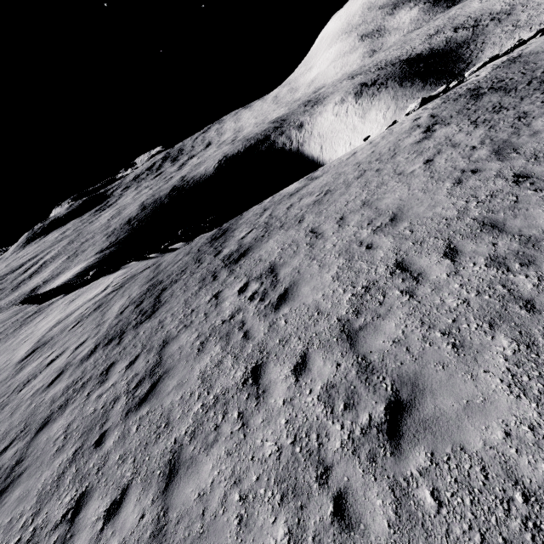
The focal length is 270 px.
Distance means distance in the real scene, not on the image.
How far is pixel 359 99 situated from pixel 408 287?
8690 centimetres

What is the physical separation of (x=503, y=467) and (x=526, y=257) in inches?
149

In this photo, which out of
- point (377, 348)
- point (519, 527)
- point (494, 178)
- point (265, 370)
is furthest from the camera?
point (494, 178)

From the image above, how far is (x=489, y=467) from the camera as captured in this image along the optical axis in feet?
10.2

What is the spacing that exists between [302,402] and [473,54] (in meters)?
94.7

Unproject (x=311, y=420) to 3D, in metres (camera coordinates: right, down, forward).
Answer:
(0.65, 2.44, 4.48)

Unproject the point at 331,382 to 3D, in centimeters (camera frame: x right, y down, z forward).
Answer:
(107, 197, 484)

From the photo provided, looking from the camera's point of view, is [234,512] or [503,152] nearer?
[234,512]

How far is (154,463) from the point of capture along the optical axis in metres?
5.19

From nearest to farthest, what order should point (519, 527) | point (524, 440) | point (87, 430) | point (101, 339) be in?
point (519, 527) < point (524, 440) < point (87, 430) < point (101, 339)

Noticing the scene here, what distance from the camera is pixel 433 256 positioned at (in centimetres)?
616

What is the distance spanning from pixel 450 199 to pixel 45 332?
19.9 m

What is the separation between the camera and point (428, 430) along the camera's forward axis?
365cm

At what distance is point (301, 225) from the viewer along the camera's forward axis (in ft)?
35.3

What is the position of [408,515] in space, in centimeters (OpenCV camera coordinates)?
(156, 278, 311)

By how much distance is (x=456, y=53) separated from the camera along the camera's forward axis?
229ft

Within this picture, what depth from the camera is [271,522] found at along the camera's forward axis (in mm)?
3631

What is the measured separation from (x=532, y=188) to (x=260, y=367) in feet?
24.9

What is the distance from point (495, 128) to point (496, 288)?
8.32m

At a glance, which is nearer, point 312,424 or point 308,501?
point 308,501

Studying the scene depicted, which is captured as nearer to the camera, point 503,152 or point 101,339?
point 503,152

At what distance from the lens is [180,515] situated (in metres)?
4.23

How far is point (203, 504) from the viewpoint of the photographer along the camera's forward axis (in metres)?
4.20
